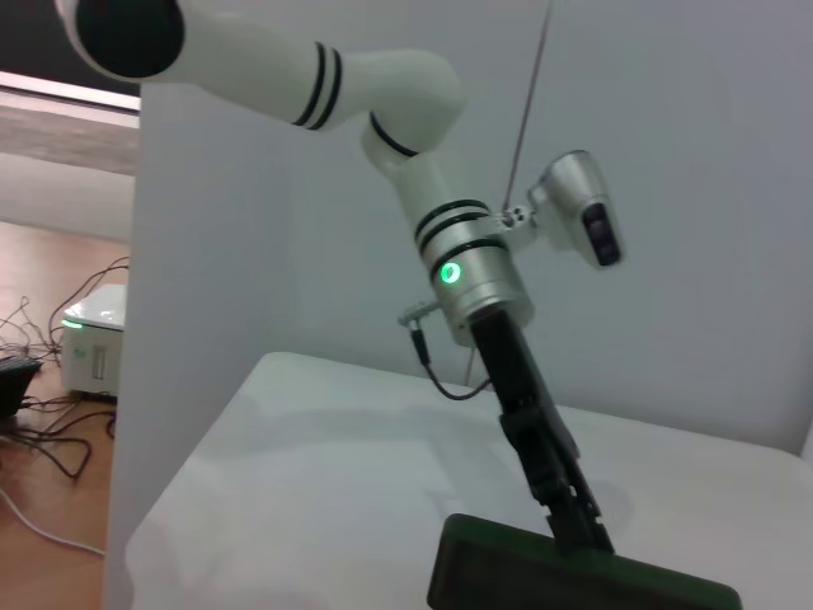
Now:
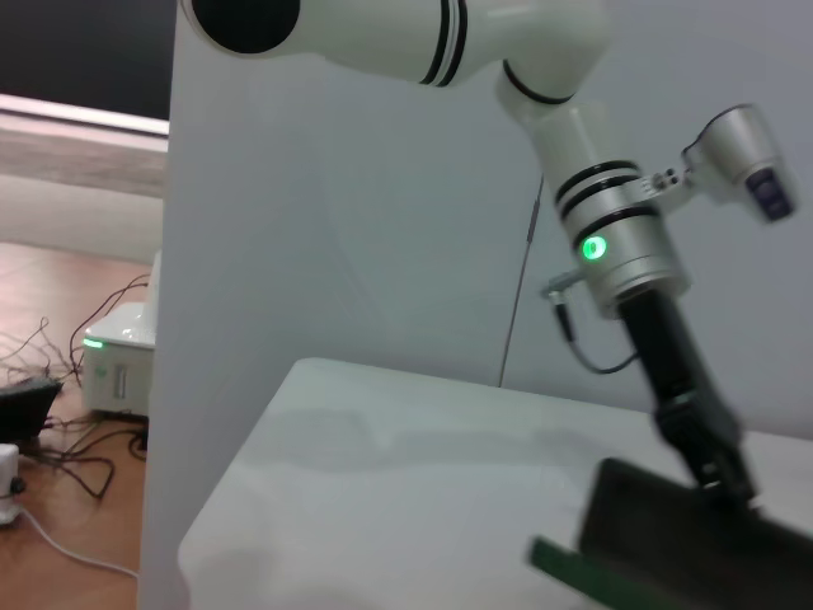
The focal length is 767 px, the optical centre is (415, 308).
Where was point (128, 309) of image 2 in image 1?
[109, 291]
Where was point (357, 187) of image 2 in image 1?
[325, 186]
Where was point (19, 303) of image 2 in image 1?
[1, 280]
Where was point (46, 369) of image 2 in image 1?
[25, 348]
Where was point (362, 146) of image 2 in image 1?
[330, 147]
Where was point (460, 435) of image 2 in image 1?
[417, 434]
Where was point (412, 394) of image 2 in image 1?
[373, 392]
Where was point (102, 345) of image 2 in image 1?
[81, 326]
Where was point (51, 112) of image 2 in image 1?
[38, 87]
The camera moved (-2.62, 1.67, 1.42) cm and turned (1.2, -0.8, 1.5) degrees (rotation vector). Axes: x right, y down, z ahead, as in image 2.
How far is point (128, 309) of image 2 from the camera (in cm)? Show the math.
Match in image 1: (109, 291)
Lens distortion: small
Without the rotation = (109, 291) rotated by (-1.2, 0.8, -1.5) degrees = (121, 315)
Disparity in x = 121 - 128 = -7 px, too small to triangulate
Depth by eye ~ 243.3 cm
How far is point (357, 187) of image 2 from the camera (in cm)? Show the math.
Match in image 1: (325, 186)
Lens distortion: small
Without the rotation = (325, 186) rotated by (-1.2, 0.8, -1.5) degrees = (333, 205)
Disparity in x = 333 - 357 = -24 px
Pixels from centre = 333 - 415 = -82 px
Depth = (focal length * move right - pixels from centre * move ahead) / disparity = (767 * (-2.62) - (-82) * 1.42) / (-24) = (-2009.54 - (-116.44)) / (-24) = -1893.1 / (-24) = 78.9 cm
